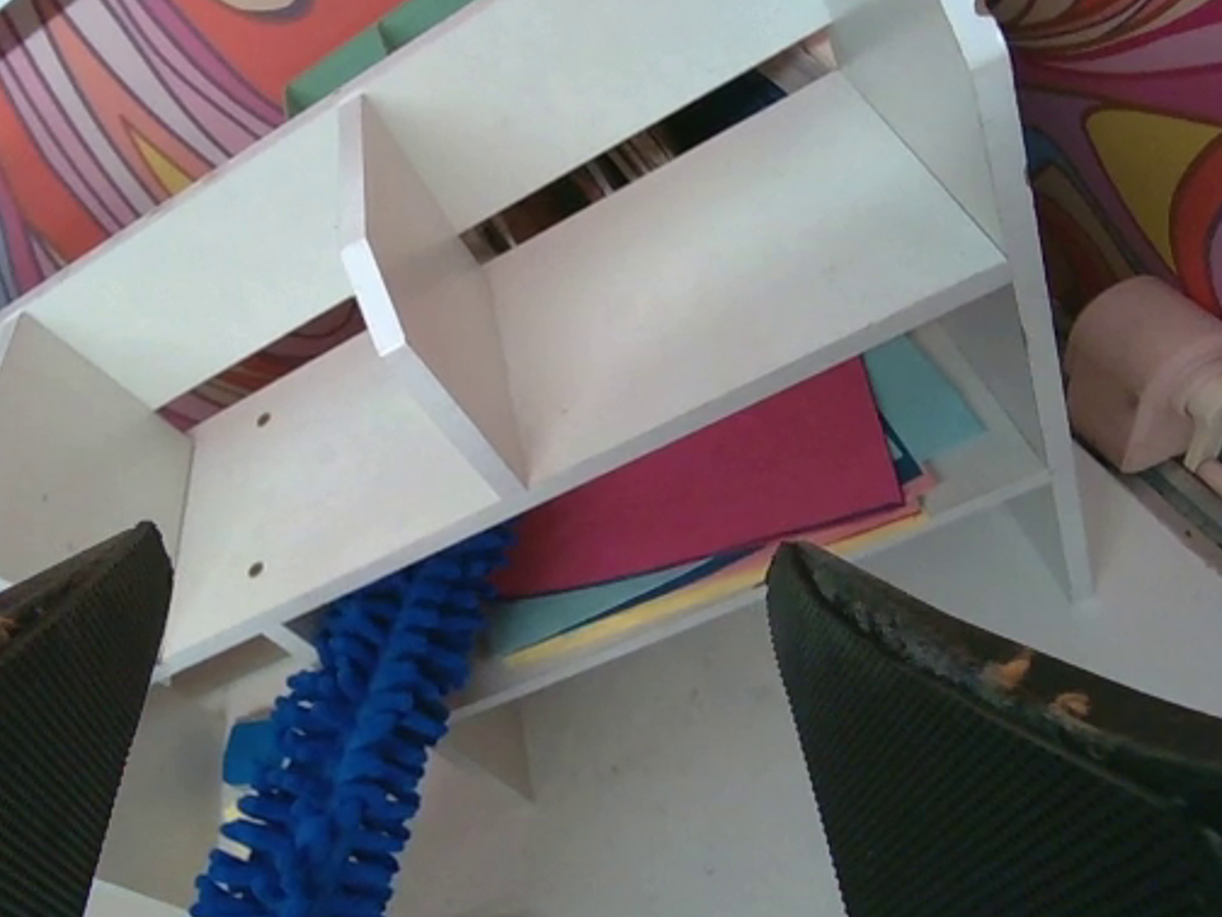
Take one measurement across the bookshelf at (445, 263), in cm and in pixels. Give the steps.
Physical size ≈ 41.1 cm
Endpoints: (21, 300), (1031, 213)
Size in the image = √((1031 − 21)² + (300 − 213)²) = 1014 px
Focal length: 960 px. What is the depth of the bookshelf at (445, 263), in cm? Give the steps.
Depth = focal length × physical size / size in the image = 960 × 41.1 / 1014 = 38.9 cm
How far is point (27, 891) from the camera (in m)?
0.105
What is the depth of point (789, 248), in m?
0.372
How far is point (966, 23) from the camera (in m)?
0.264
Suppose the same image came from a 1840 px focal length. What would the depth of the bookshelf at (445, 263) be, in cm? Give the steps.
Depth = focal length × physical size / size in the image = 1840 × 41.1 / 1014 = 74.6 cm
